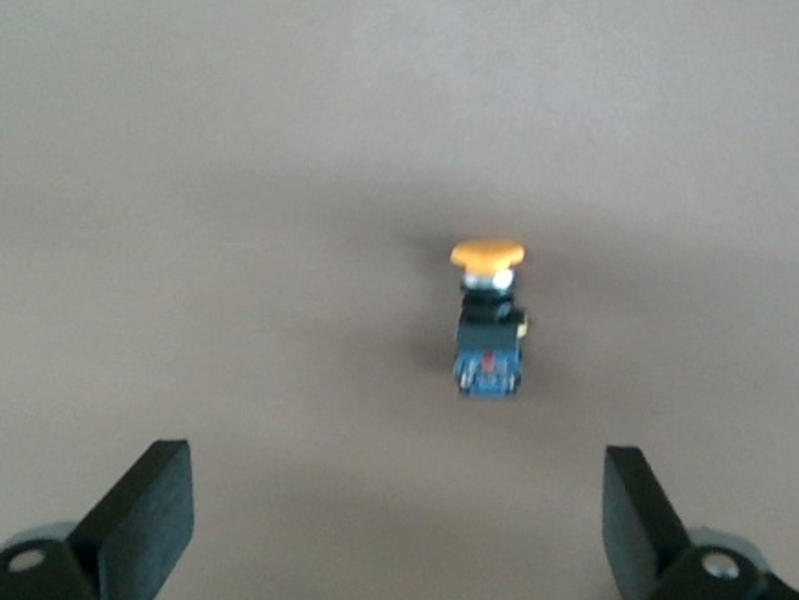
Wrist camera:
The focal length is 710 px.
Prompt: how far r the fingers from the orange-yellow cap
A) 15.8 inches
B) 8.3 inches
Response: B)

